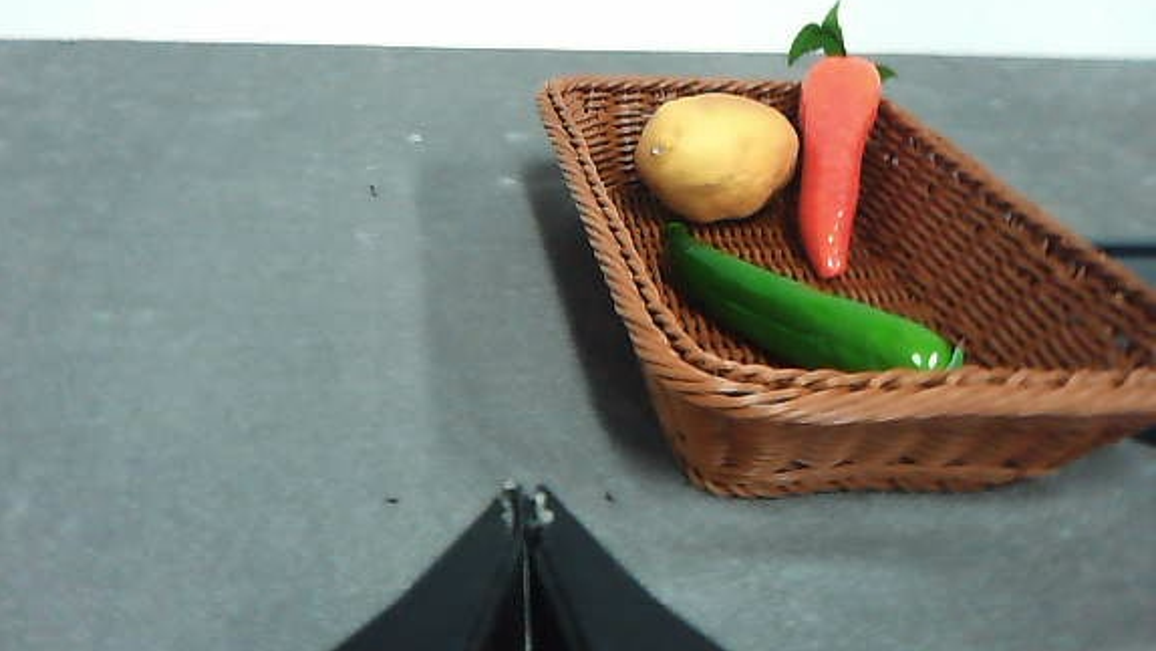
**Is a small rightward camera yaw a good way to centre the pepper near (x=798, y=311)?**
Yes

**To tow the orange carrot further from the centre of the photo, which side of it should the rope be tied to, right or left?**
Right

